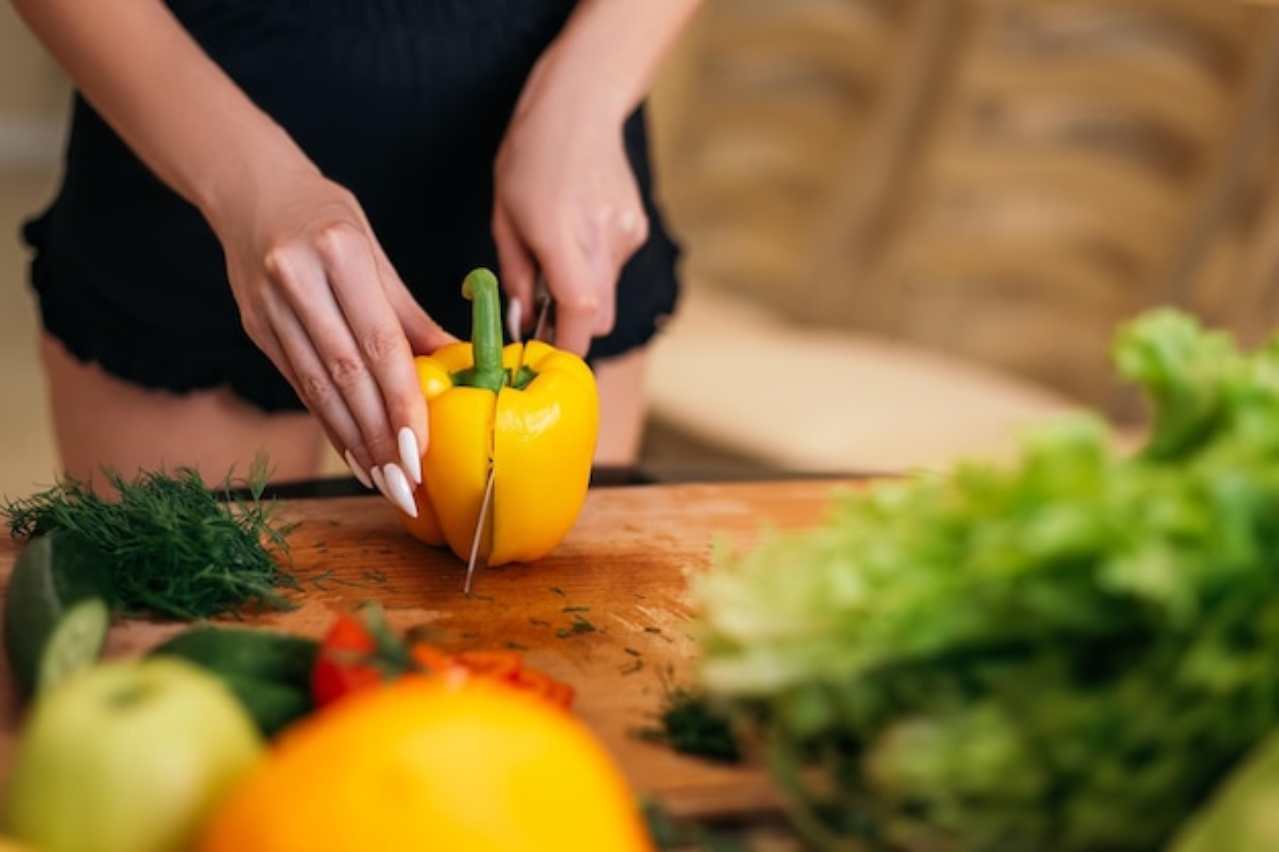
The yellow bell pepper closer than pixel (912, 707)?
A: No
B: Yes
A

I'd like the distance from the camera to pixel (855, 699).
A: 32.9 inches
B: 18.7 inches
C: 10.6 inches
A

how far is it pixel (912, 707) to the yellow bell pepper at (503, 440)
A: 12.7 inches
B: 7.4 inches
A

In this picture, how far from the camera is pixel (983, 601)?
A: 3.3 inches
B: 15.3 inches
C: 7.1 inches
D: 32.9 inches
D

